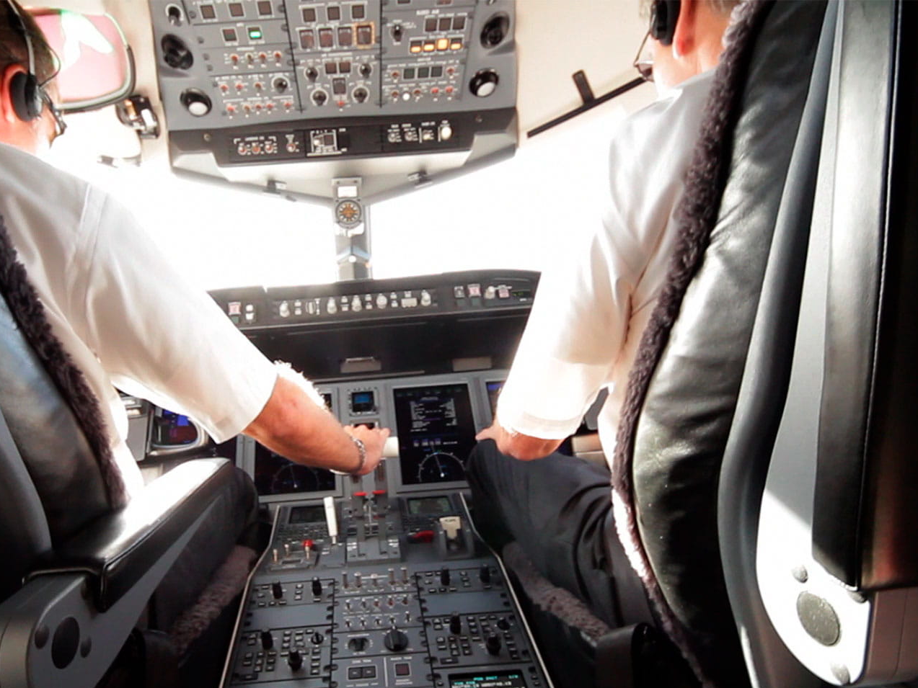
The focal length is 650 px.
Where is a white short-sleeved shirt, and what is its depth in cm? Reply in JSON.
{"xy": [607, 279], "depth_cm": 76.8}
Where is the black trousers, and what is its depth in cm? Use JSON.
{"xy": [559, 526], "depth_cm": 102.9}
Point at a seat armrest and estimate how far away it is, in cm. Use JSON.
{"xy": [94, 596], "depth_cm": 58.2}
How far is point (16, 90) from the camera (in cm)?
79.6
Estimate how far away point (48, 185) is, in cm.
69.8
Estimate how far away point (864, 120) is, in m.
0.438
